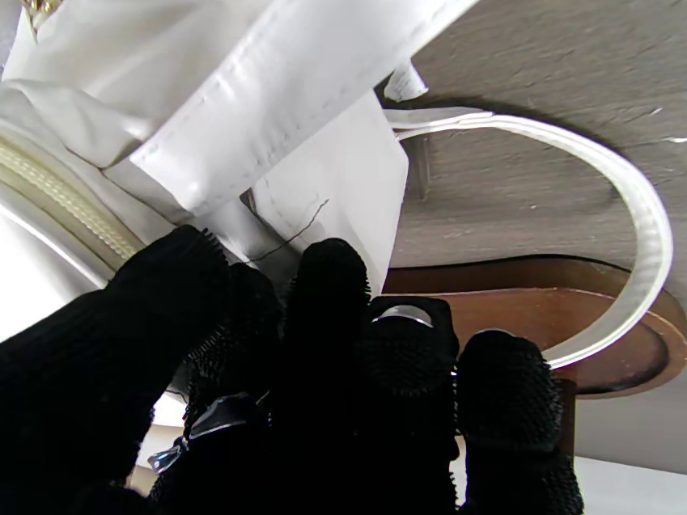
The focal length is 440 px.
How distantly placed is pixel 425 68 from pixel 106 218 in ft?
0.311

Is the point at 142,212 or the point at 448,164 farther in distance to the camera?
the point at 448,164

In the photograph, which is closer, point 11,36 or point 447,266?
point 11,36

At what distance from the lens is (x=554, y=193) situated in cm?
15.7

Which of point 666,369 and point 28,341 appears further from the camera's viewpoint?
point 666,369

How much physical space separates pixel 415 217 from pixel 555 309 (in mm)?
71

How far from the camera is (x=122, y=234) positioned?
0.095m

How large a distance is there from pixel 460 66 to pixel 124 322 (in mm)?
110

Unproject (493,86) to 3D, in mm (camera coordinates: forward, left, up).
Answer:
(131, -40, 47)

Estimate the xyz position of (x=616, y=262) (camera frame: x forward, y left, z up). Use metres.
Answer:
(0.179, -0.101, -0.002)

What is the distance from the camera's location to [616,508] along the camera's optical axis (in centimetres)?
36.9

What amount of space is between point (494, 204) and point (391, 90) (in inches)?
2.32

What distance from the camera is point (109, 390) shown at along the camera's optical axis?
61 mm

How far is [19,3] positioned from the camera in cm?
14.0

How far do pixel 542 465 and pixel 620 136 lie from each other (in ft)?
0.307

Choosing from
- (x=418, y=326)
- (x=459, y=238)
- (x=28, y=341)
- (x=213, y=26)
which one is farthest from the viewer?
(x=459, y=238)

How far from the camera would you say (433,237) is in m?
0.196

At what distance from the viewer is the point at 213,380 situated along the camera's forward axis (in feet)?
0.321

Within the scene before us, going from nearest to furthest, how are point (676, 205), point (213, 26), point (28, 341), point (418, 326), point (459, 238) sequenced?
point (28, 341) < point (418, 326) < point (213, 26) < point (676, 205) < point (459, 238)

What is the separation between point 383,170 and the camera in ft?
0.443

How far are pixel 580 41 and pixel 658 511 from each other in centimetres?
39.3

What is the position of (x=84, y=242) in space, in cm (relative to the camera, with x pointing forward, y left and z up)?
(9.2, 5.8, 0.3)

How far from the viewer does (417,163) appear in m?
0.162
